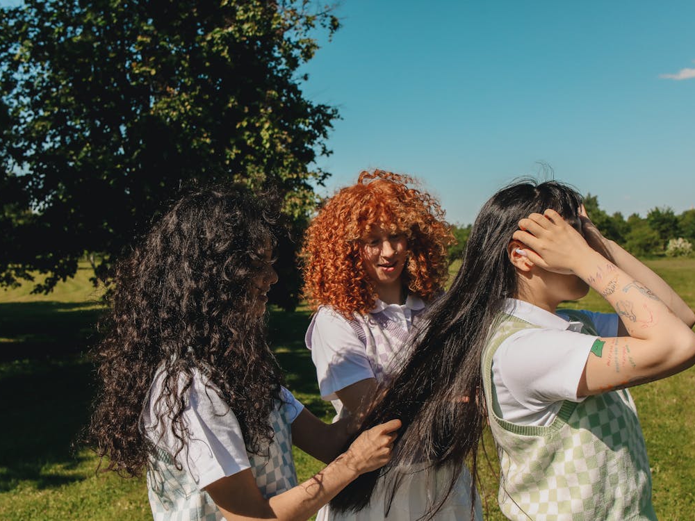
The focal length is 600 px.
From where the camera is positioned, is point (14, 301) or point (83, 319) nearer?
point (83, 319)

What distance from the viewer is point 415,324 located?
2.18 metres

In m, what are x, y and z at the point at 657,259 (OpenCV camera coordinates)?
(23.72, -0.08, 45.65)

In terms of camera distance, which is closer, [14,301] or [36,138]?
[36,138]

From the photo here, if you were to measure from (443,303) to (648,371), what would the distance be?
665 millimetres

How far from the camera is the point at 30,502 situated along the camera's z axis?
573 centimetres

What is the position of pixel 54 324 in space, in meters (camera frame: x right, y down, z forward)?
(-9.92, 2.15, 20.25)

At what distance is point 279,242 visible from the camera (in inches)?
87.4

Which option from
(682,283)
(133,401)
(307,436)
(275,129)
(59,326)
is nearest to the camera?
(133,401)

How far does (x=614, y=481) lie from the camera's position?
1.61 meters

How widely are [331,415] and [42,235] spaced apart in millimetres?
7235

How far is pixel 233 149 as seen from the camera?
10738mm

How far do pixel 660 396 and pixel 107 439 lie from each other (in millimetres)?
8800

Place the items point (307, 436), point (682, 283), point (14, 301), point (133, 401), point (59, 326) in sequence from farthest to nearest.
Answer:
point (14, 301)
point (682, 283)
point (59, 326)
point (307, 436)
point (133, 401)

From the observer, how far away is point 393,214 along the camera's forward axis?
2.82 metres

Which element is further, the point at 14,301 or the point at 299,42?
the point at 14,301

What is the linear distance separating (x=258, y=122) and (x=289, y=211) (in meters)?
1.85

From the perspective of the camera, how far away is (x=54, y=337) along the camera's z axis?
54.9 feet

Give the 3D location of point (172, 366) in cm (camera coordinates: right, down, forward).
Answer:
(-52, 31, 178)

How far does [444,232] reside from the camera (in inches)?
121

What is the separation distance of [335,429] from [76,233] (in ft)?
36.3

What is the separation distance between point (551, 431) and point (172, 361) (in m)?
1.11

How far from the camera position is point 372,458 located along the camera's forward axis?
1905 mm
